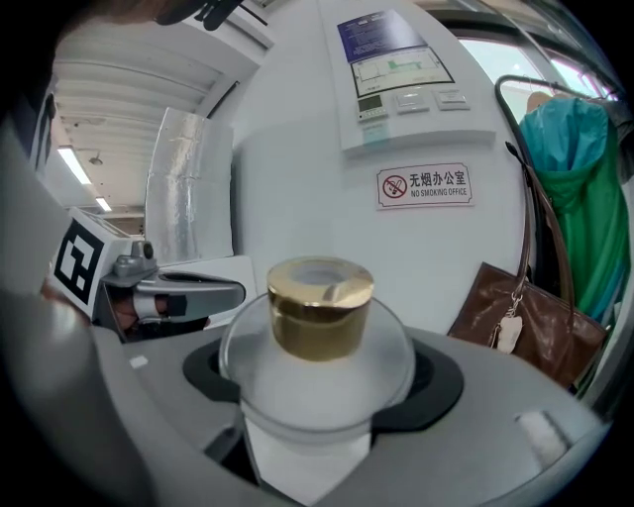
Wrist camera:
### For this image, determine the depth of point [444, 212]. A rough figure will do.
12 inches

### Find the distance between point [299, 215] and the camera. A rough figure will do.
20 inches

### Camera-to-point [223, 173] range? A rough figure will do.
23 inches

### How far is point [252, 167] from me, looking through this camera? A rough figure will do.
25 inches

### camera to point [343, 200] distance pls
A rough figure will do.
17 inches

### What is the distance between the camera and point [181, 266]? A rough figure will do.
17 inches

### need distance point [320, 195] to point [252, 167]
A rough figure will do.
17 inches

